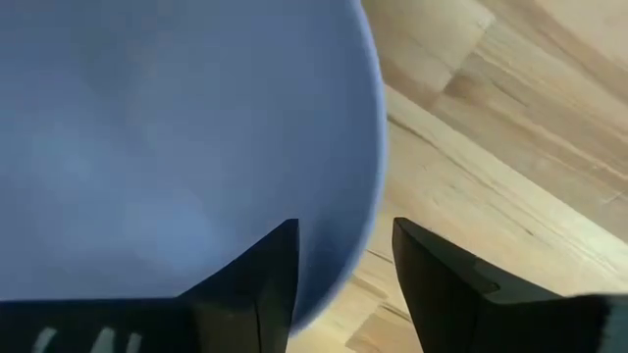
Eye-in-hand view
The off-center distance of the white bowl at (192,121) from the gripper centerline is 3 inches left.
In image space, the end effector points at the white bowl after moving up.
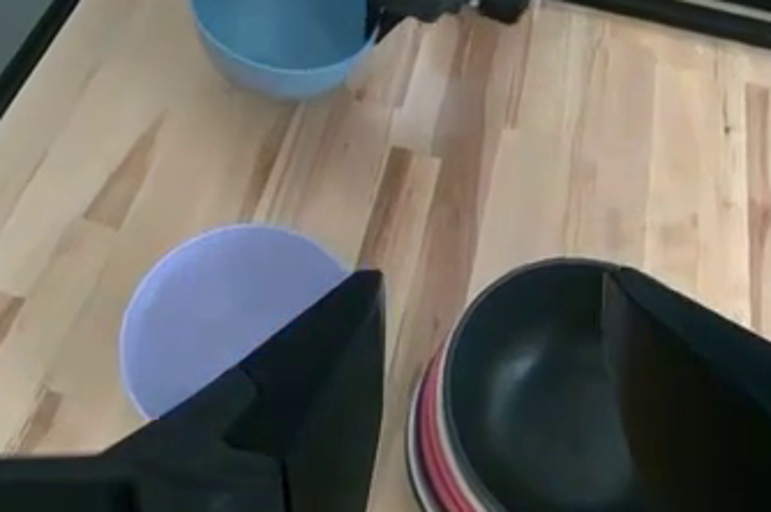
The off-center distance of the black bowl at (564,503) from the gripper centerline is 2 inches right.
In image space, the end effector points at the black bowl at (564,503) after moving down.
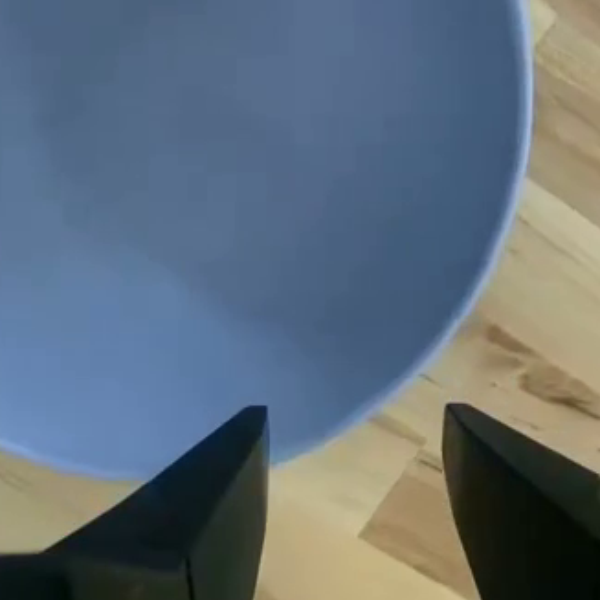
The off-center distance of the blue bowl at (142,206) from the gripper centerline is 2 inches left.
In image space, the end effector points at the blue bowl after moving up.
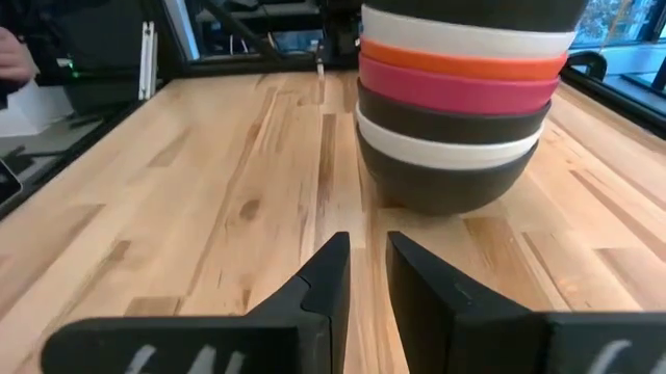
In image space, the end effector points at the black bowl at (419,123) after moving up.
